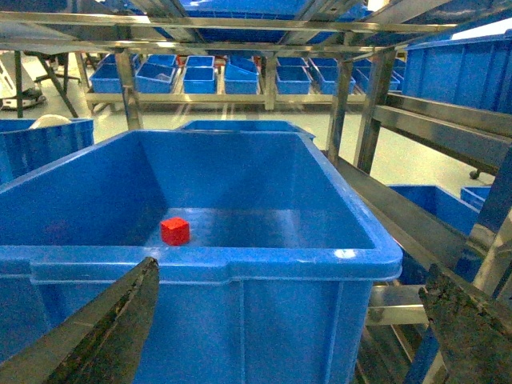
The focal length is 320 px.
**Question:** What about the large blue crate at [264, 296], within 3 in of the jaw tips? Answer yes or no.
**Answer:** No.

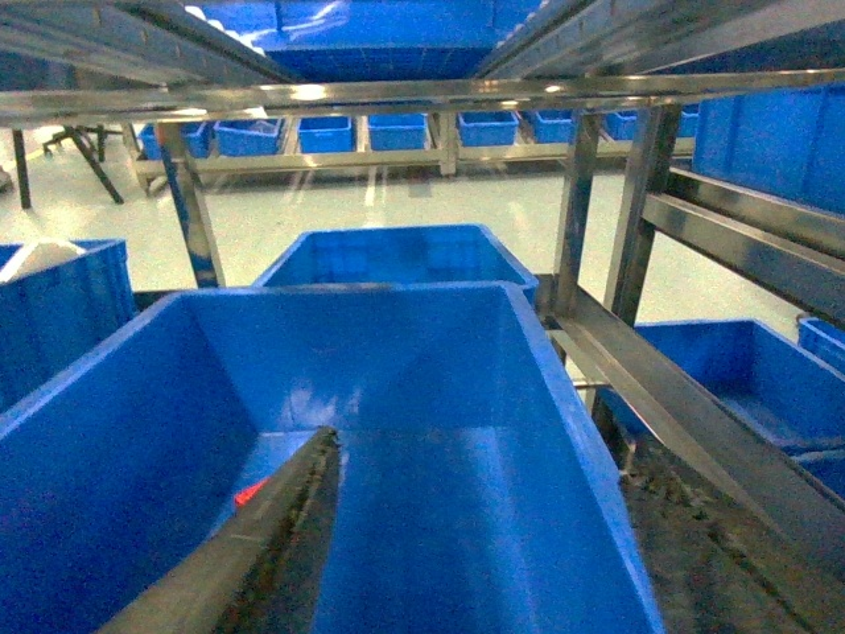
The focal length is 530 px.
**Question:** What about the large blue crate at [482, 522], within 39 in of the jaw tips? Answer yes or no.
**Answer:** Yes.

